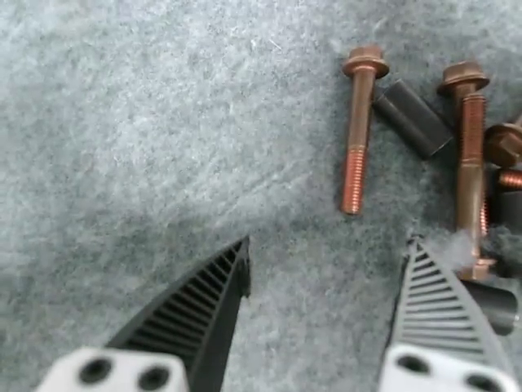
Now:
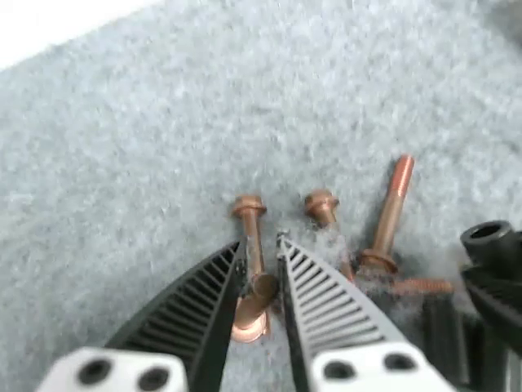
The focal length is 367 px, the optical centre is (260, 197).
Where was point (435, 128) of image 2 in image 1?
out of view
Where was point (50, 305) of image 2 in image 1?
[104, 123]
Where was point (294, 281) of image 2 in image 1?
on the gripper
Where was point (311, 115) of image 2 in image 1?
out of view
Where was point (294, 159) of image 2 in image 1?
[432, 18]
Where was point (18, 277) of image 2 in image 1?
[66, 82]
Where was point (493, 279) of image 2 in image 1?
out of view
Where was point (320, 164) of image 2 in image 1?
[464, 33]
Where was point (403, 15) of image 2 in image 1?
out of view
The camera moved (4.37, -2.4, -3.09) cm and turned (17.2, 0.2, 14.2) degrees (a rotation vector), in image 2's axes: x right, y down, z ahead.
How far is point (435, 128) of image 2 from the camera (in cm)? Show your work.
In image 1: out of view, so can't triangulate
Depth by eye: about 22.2 cm
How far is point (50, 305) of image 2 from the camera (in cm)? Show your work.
In image 1: (104, 123)
Lens distortion: small
Corrected for the turn = (104, 123) rotated by (-17.2, -0.2, -14.2) degrees = (103, 274)
Disparity in x = 103 - 50 = 53 px
Pixels from centre = 103 - 260 = -157 px
Depth = (focal length * move right - pixels from centre * move ahead) / disparity = (367 * 4.37 - (-157) * (-3.09)) / 53 = (1603.79 - 485.13) / 53 = 1118.66 / 53 = 21.1 cm
